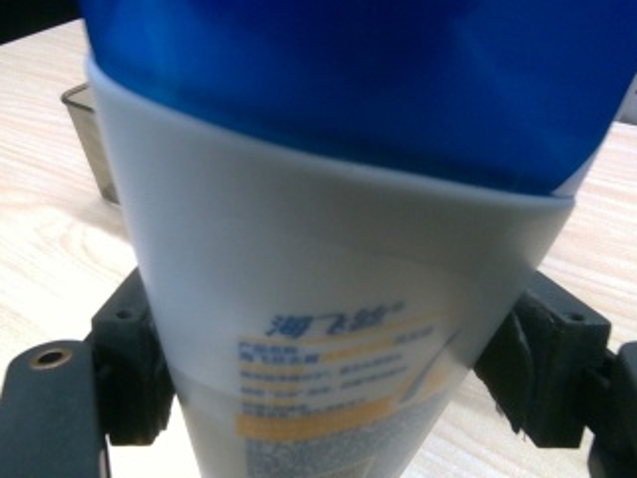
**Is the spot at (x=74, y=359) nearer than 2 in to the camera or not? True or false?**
false

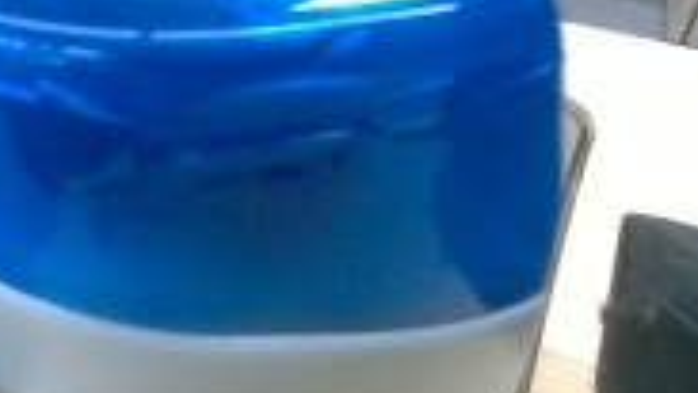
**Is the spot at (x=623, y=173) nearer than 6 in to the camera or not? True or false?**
false

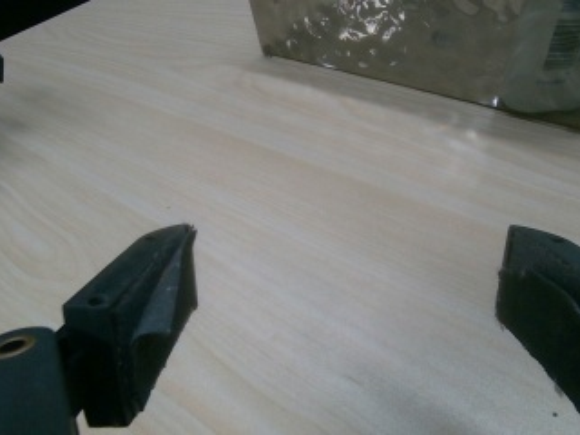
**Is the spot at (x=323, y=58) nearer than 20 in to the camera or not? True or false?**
true

